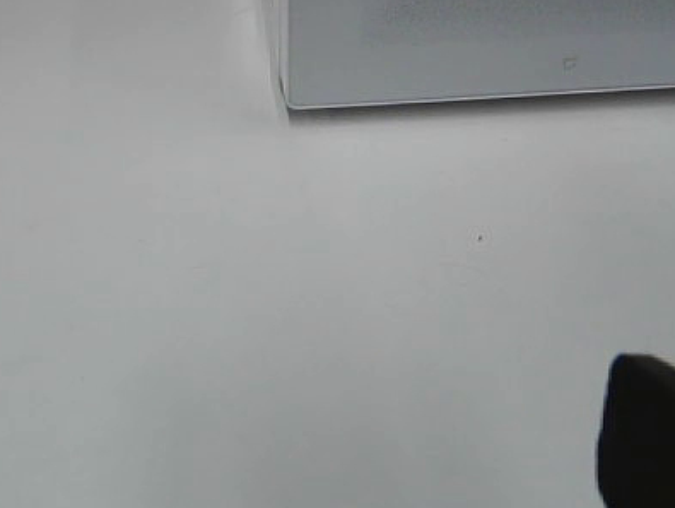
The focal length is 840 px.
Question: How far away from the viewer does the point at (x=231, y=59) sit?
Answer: 0.564 metres

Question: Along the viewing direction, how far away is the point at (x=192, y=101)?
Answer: 0.536 metres

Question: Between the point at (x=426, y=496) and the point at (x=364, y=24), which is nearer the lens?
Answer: The point at (x=426, y=496)

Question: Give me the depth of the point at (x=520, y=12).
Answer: 0.481 metres

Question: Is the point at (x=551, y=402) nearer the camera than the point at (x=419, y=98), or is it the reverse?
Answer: The point at (x=551, y=402)

